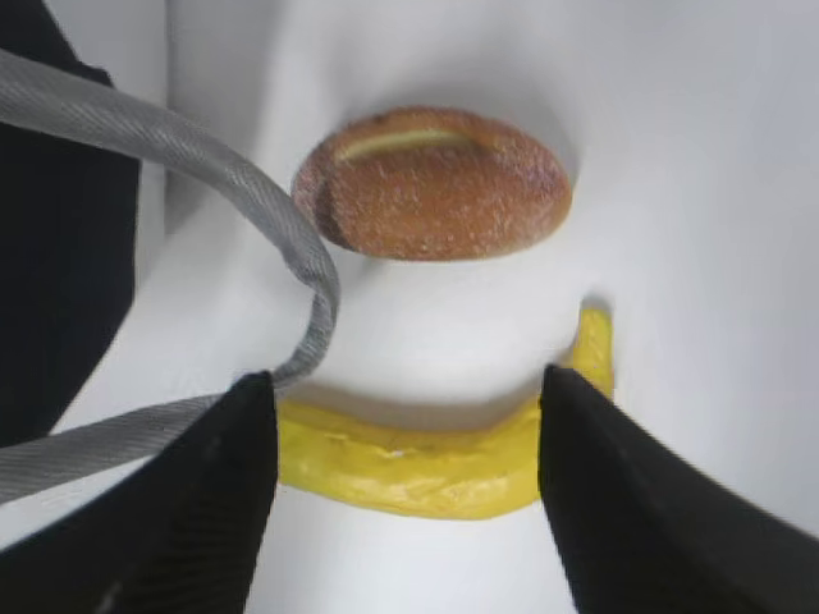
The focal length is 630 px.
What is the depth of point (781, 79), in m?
0.261
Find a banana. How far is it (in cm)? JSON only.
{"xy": [458, 473], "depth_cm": 27.2}
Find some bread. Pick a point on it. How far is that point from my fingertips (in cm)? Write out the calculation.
Where the fingertips would meet: at (406, 415), depth ≈ 12.1 cm
Bread: at (416, 182), depth ≈ 23.7 cm
Forward = object depth - fingertip depth = 23.7 - 12.1 = 11.6 cm
Right of the fingertips ≈ 0.3 cm
Down from the fingertips ≈ -6.4 cm
Straight-line distance = sqrt(forward^2 + right^2 + down^2) = sqrt(11.6^2 + 0.3^2 + (-6.4)^2) = 13.3 cm
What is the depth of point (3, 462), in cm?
15.7
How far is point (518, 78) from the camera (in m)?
0.284
